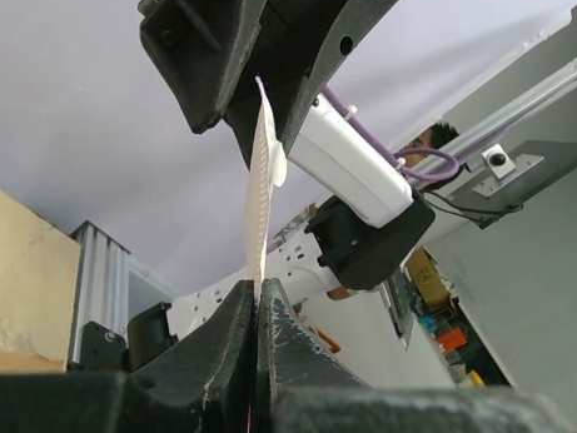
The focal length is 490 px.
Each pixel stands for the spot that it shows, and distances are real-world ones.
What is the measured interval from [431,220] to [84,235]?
56.7cm

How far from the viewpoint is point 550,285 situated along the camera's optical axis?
2.92 metres

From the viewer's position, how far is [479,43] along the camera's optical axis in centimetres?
84.5

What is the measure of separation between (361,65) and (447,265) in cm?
273.0

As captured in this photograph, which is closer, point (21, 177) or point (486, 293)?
point (21, 177)

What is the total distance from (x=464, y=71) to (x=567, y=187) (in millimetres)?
2758

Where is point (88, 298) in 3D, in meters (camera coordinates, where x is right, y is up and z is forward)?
(-0.291, -0.119, 0.705)

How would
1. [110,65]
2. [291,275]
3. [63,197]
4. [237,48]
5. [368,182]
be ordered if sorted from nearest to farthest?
[237,48] → [368,182] → [291,275] → [110,65] → [63,197]

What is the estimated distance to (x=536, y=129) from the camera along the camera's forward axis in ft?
9.96

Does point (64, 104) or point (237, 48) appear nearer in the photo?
point (237, 48)

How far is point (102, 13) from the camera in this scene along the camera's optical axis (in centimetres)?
62.0

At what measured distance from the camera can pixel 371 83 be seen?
81.6 cm

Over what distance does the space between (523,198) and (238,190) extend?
469mm

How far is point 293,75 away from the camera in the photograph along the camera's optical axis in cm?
21.1

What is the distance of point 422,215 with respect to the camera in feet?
1.59

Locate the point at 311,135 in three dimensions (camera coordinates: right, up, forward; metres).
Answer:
(0.018, 0.065, 0.391)

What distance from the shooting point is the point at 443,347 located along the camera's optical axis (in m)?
2.99

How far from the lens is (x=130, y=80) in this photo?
68.3 centimetres

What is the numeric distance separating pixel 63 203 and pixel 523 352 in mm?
2779

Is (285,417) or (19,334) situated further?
(19,334)

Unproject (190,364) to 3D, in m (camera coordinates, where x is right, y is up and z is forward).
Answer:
(-0.017, -0.025, 0.083)

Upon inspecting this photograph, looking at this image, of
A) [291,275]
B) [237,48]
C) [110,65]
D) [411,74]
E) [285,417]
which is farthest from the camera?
[411,74]

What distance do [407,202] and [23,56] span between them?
1.716 ft
